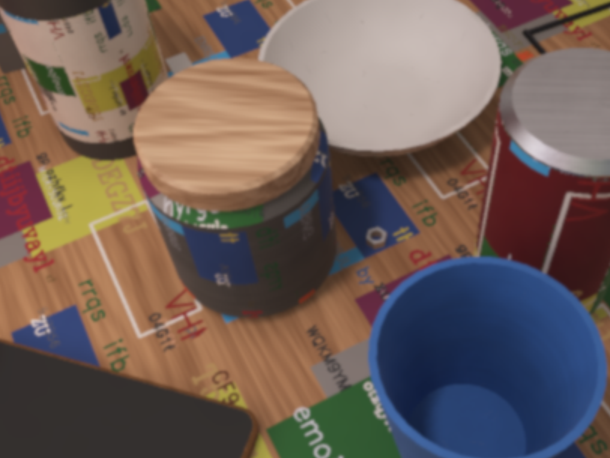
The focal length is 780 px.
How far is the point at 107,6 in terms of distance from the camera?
0.385 metres

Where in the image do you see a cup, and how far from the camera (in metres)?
(484,376), 0.344 metres

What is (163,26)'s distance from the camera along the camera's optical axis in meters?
0.524

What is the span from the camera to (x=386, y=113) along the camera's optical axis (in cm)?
45.6

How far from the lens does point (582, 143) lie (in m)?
0.277

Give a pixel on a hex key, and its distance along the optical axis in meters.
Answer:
(564, 21), 0.493 meters

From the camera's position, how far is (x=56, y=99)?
425 mm

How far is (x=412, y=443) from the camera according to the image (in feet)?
0.858

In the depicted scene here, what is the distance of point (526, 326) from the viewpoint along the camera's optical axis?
0.308 meters

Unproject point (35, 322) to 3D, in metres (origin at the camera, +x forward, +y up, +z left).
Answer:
(0.397, -0.047, 0.135)

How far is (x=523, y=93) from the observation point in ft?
0.964
